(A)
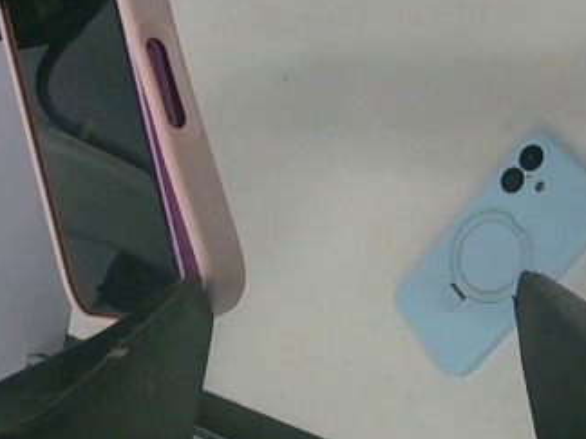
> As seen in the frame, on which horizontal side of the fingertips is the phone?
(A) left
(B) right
B
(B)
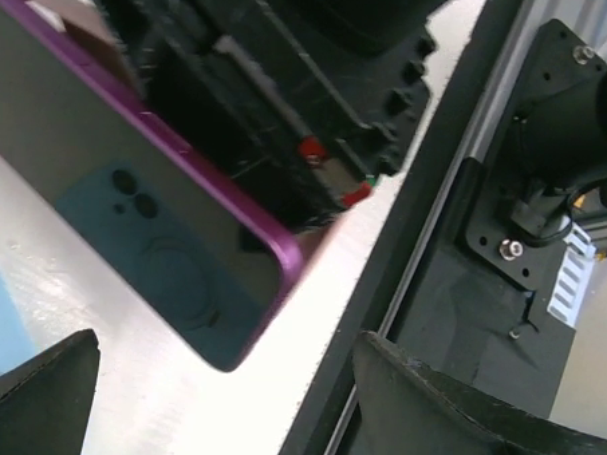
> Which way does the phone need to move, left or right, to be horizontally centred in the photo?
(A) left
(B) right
B
